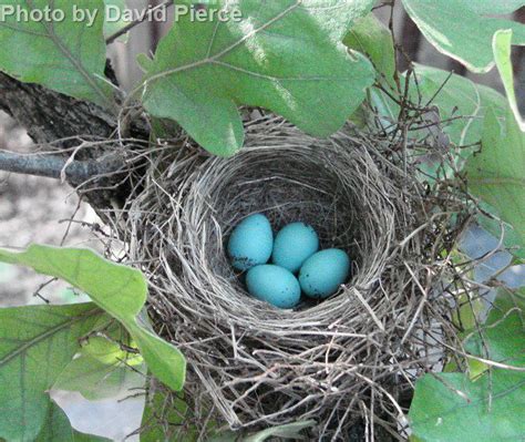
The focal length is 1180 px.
Width across the blue egg located at (250, 243), please. Answer: Just about 2.0 centimetres.
Need the clutch of eggs located at (286, 261)'s length. Answer: Best guess, 5.8 centimetres.
which is nearer, the clutch of eggs located at (286, 261) or the green leaf located at (104, 368) Answer: Going with the green leaf.
How long is the blue egg located at (250, 243) please? Answer: Best guess, 2.8 centimetres.
Find the distance between the blue egg located at (250, 243) and the camera. Answer: Looks like 55.5 centimetres.
